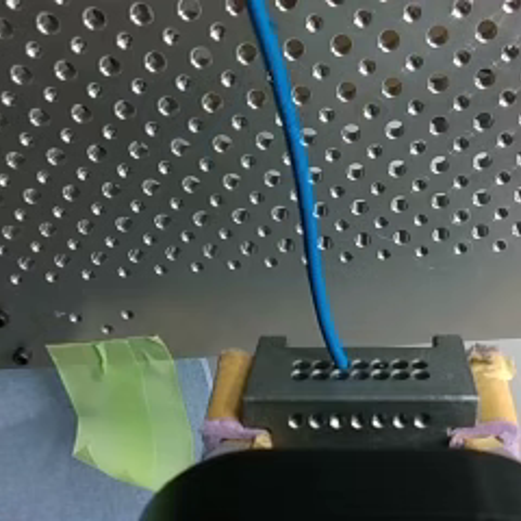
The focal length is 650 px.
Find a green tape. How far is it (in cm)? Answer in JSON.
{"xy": [135, 439], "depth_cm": 41.0}
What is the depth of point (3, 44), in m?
0.27
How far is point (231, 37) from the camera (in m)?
0.27
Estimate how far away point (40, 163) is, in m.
0.31
